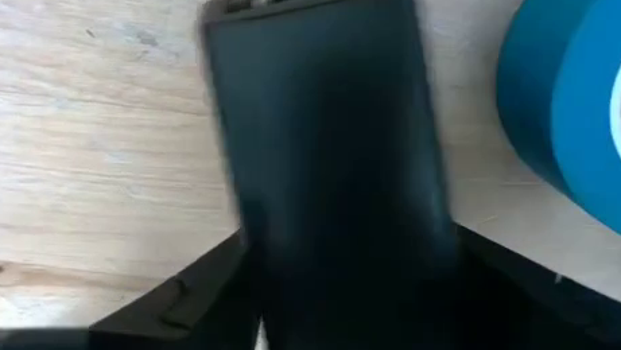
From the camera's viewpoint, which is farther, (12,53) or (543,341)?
(12,53)

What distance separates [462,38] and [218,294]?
68mm

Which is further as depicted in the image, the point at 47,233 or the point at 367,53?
the point at 47,233

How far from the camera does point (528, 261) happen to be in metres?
0.081

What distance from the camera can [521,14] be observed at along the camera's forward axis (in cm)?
8.4

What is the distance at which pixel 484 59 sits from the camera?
0.299 feet

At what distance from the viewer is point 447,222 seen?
85mm

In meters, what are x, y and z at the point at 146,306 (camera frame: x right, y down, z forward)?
(-0.024, 0.019, 0.065)

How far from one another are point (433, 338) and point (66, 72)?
9.6cm

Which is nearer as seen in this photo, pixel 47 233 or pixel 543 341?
pixel 543 341

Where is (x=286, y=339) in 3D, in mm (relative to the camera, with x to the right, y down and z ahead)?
(-5, 33, 88)

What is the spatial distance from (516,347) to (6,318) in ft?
0.429

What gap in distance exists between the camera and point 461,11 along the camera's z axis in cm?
8.7

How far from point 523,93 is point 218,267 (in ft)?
0.211

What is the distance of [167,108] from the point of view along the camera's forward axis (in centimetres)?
9.7

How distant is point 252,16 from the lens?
0.076 metres

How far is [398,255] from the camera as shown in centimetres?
8.4

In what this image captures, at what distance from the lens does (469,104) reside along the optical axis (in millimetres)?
94

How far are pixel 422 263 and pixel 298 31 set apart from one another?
4.9cm

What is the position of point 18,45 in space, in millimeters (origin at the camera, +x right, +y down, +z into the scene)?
(-64, -28, 93)
